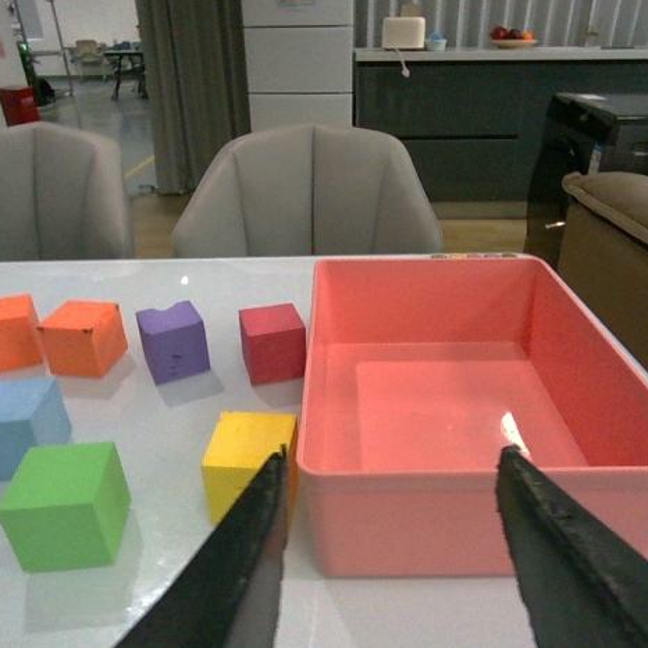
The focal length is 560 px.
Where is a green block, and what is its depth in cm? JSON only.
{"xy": [61, 512], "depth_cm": 36.1}
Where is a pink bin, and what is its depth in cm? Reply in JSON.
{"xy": [441, 359], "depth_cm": 61.8}
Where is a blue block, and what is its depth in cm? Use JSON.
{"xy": [14, 415], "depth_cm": 43.8}
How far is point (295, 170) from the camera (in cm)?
106.2
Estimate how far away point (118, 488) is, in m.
0.414
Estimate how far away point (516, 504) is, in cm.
8.9
